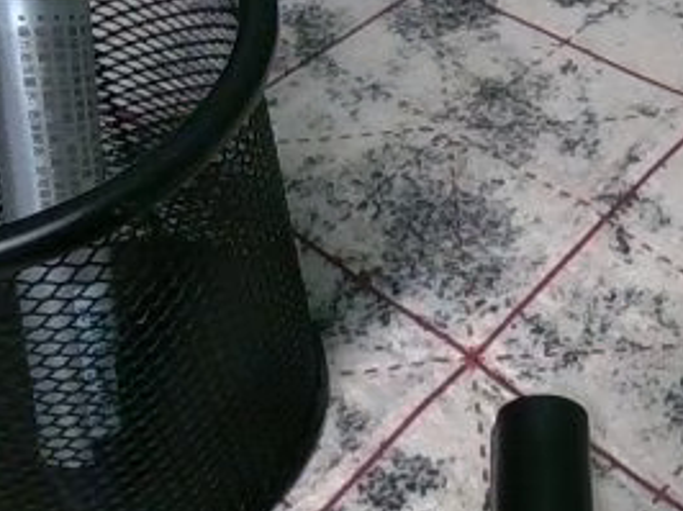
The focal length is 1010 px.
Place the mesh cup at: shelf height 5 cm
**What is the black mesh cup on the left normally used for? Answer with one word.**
Storage

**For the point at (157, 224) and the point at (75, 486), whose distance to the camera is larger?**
point at (75, 486)

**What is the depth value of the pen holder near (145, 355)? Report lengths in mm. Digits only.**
155

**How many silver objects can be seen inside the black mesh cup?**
One silver object.

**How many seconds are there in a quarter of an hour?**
There are 900 seconds in a quarter of an hour.

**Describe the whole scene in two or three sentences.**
A black wire mesh cup with a flat silver object in it stands on the left. It rests on a pale surface with dark speckled patches, crossed by solid red lines and dashed lines. A dark, rounded cylindrical shape pokes in at the bottom right.

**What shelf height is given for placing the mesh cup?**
The given shelf height is 5 cm.

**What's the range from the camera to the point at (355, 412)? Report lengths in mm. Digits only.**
214

